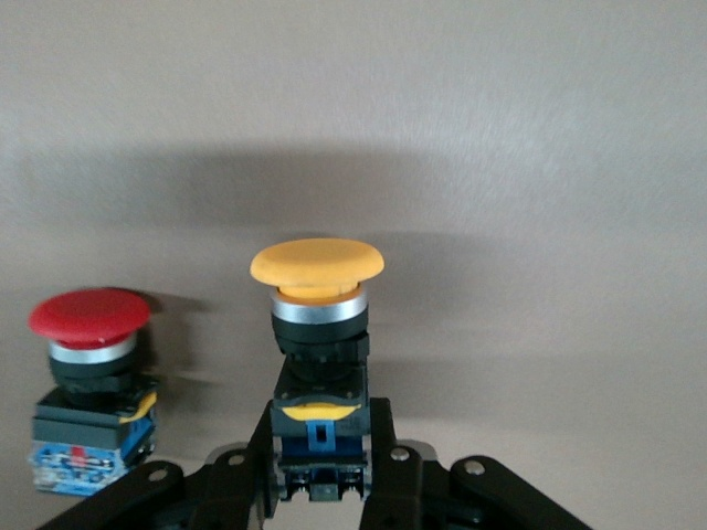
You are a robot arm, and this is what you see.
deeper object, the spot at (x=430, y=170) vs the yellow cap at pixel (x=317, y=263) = spot at (x=430, y=170)
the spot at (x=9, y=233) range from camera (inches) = 7
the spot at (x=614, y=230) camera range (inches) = 7
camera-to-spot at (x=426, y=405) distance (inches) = 7
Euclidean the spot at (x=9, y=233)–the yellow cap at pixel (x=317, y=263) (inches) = 5
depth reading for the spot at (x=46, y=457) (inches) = 7
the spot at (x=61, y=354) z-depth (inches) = 6
